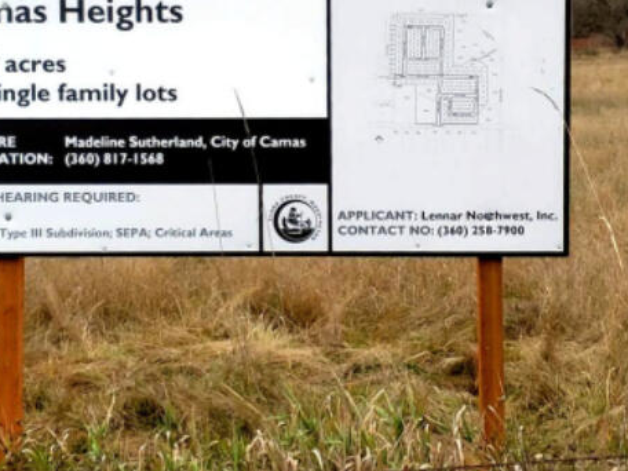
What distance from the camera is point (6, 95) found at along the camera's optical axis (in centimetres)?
528

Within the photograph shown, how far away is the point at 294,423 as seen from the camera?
4965mm

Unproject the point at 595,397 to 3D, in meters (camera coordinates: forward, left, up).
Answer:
(6.12, -1.20, -0.69)

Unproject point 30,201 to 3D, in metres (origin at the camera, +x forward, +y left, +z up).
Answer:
(5.33, 1.08, 0.13)

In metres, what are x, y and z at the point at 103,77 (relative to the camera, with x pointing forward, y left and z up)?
(5.27, 0.80, 0.60)

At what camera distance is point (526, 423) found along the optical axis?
240 inches

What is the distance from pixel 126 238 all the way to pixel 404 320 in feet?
10.3

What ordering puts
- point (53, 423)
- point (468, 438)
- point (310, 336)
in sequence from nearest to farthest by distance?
1. point (468, 438)
2. point (53, 423)
3. point (310, 336)

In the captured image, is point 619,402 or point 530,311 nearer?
point 619,402

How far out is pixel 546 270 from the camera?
29.1 ft

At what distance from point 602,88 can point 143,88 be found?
2727cm

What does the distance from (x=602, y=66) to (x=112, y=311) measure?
3559 cm

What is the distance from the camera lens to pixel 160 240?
5.34 m

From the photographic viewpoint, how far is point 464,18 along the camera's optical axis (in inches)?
208

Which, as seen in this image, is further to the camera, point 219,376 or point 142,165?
point 219,376

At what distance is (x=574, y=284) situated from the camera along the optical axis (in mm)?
8397

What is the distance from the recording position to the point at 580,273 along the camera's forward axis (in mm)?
8602

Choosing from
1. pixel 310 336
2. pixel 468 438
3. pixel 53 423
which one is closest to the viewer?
pixel 468 438

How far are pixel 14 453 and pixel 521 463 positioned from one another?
67.9 inches

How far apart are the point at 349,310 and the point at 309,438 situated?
3.42m

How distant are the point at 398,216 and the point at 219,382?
5.51 feet

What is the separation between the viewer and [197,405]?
6421mm

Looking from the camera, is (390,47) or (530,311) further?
(530,311)
